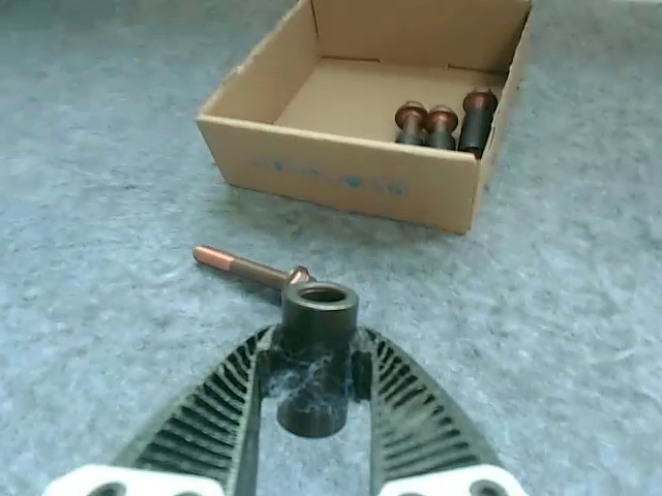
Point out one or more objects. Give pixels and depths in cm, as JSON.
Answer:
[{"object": "upright sleeve", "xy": [321, 310], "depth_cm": 10.5}]

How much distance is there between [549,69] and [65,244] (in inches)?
13.17

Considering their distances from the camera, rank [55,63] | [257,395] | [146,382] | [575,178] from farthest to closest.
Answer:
[55,63], [575,178], [146,382], [257,395]

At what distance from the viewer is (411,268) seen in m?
0.235

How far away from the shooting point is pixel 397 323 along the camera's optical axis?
0.217 m

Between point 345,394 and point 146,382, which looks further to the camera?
point 146,382

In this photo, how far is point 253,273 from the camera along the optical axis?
0.779 ft

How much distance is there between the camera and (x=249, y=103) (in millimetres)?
298

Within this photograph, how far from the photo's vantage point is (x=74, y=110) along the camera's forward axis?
1.259ft

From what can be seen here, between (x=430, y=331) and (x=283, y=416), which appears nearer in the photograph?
(x=283, y=416)

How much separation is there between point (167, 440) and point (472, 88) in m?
0.298

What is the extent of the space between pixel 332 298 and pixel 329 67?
0.288 metres

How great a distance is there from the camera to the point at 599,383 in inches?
7.35

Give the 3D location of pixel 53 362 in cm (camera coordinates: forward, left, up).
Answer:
(23.0, 14.3, -5.6)

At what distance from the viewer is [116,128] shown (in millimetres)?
356

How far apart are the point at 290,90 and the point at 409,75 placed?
8.7cm

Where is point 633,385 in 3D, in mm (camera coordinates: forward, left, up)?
(184, -114, -54)

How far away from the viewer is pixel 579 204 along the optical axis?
0.245m
